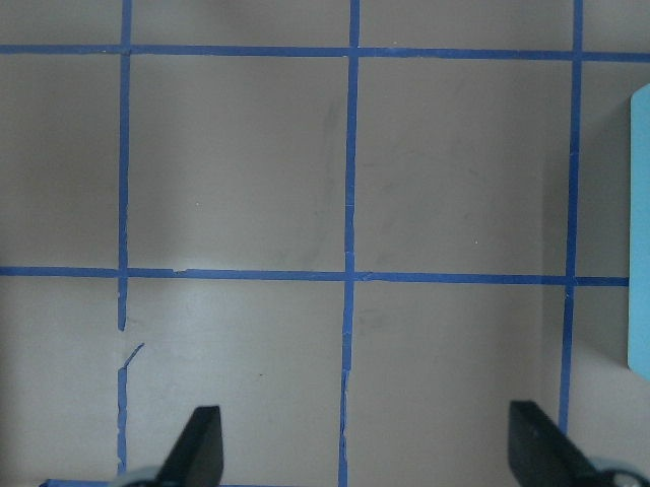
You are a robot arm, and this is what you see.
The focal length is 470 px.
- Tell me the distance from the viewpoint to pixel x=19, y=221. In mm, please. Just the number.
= 513
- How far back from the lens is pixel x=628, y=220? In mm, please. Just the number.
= 505
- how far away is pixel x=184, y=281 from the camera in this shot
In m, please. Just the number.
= 0.513
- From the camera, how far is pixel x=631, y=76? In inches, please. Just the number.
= 19.7
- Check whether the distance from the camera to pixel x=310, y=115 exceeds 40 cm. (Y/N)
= Y
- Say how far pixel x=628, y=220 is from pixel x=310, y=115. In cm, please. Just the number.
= 35.9
